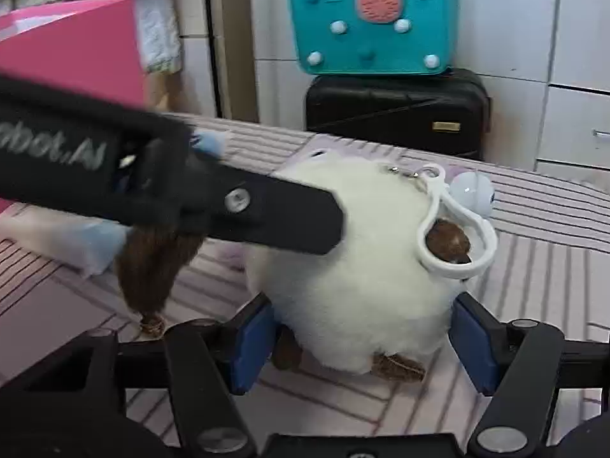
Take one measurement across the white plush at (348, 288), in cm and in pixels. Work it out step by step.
Actual size ≈ 5.7 cm
Edges: (322, 362), (391, 173)
Size in pixels = √((391 − 322)² + (362 − 173)²) = 201 px
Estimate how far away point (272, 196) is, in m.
0.110
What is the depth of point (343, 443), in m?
0.058
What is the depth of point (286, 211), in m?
0.113
